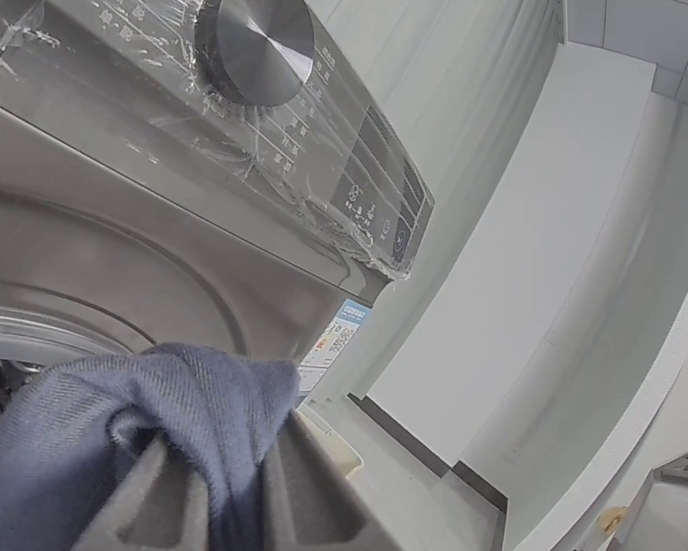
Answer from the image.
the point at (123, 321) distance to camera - 7.9 in
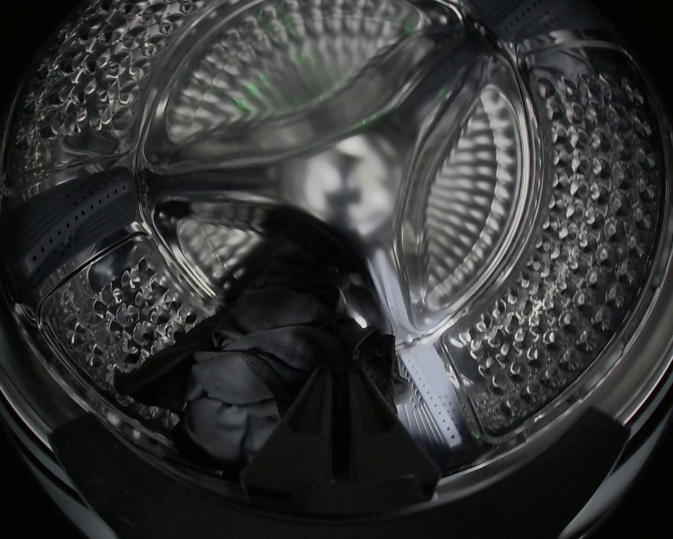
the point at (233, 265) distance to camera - 8.4 in
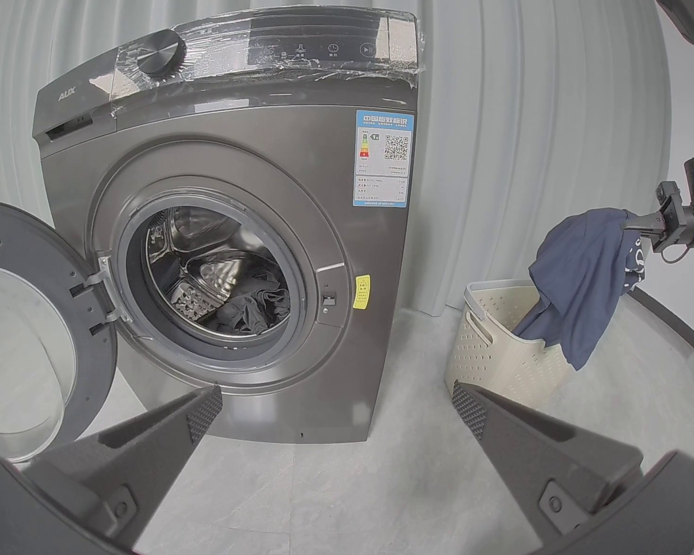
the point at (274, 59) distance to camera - 7.6 in
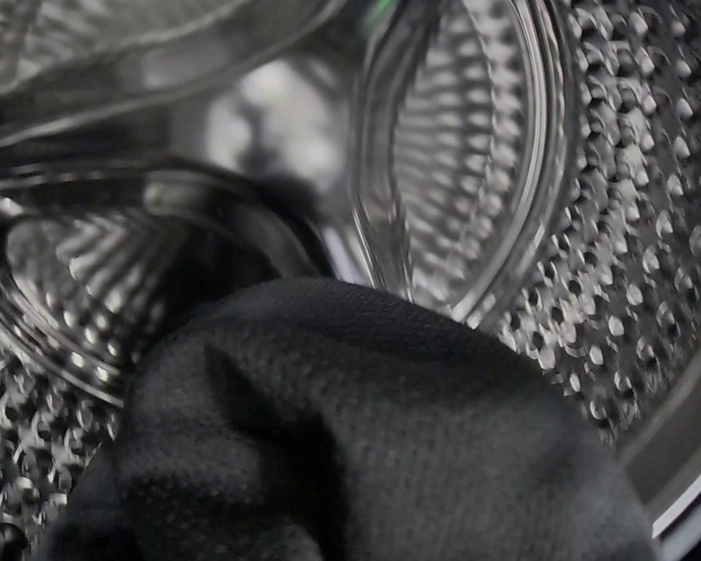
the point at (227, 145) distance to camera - 6.9 in
